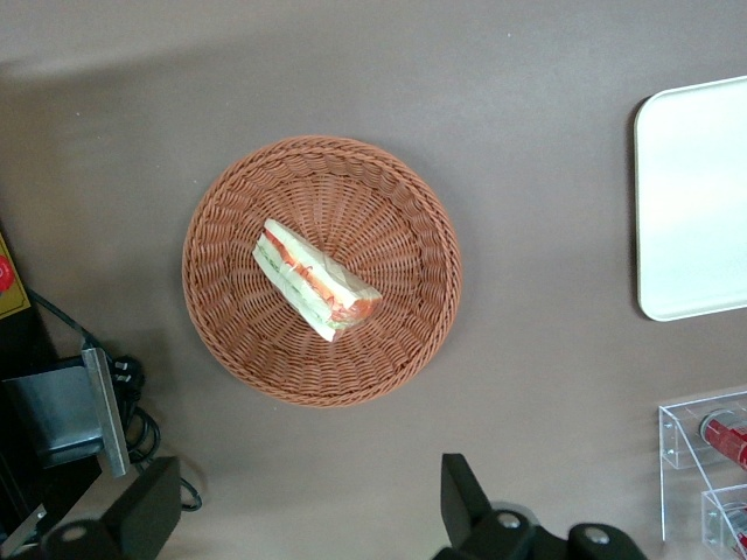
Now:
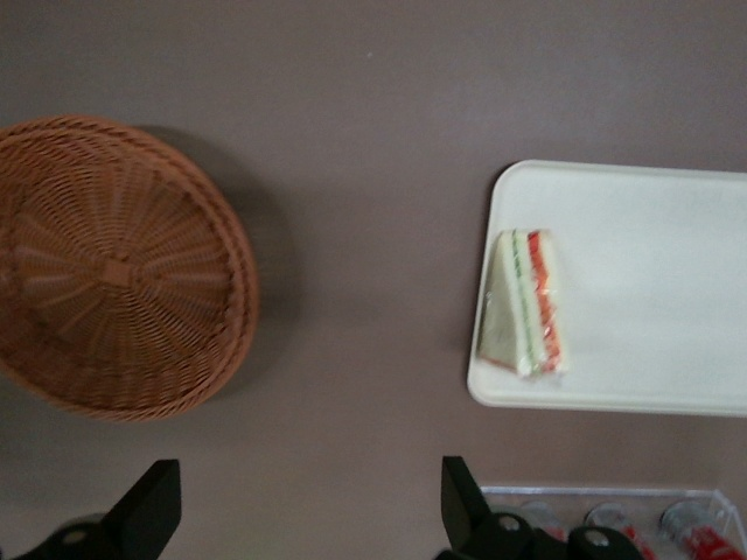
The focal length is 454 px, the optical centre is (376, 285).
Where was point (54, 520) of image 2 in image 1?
[284, 521]
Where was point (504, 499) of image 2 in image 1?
[690, 411]
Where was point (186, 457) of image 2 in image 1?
[394, 435]
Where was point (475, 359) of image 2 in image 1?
[642, 282]
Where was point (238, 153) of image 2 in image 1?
[409, 145]
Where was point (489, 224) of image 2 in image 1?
[635, 156]
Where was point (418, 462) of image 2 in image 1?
[604, 392]
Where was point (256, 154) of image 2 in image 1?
[424, 142]
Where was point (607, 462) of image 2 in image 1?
out of view
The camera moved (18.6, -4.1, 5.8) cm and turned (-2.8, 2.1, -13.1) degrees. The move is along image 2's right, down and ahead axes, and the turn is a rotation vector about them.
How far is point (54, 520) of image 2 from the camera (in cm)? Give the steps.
Same point in image 1: (284, 521)
Lens distortion: small
With the camera's turn undone = (284, 521) rotated by (2.8, -2.1, 13.1) degrees = (221, 468)
Shift in x = 221 − 54 = 167 px
Pixels from centre = 221 − 376 = -155 px
Depth = (focal length × move right − pixels from centre × move ahead) / shift = (454 × 18.6 − (-155) × 5.8) / 167 = (8444.4 − (-899)) / 167 = 9343.4 / 167 = 55.9 cm
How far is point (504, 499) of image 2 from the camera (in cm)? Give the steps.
Same point in image 1: (690, 411)
Lens distortion: small
With the camera's turn undone = (690, 411) rotated by (2.8, -2.1, 13.1) degrees = (629, 448)
Shift in x = 629 − 504 = 125 px
Pixels from centre = 629 − 376 = 253 px
Depth = (focal length × move right − pixels from centre × move ahead) / shift = (454 × 18.6 − 253 × 5.8) / 125 = (8444.4 − 1467.4) / 125 = 6977 / 125 = 55.8 cm
